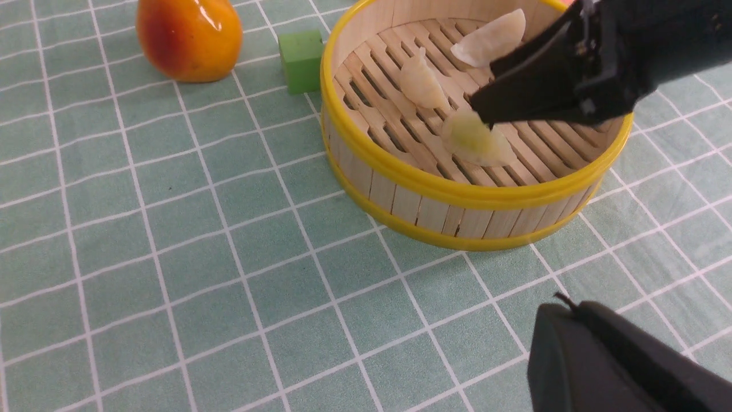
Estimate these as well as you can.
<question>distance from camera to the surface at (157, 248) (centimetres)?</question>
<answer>35.0 cm</answer>
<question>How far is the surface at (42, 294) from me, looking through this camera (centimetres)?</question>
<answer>32.8 cm</answer>
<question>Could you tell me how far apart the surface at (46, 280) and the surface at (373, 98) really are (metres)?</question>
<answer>0.258 m</answer>
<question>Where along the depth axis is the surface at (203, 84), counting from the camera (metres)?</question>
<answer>0.440 m</answer>
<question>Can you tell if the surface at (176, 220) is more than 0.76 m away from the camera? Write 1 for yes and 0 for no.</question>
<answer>0</answer>
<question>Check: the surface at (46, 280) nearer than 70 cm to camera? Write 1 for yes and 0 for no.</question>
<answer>1</answer>
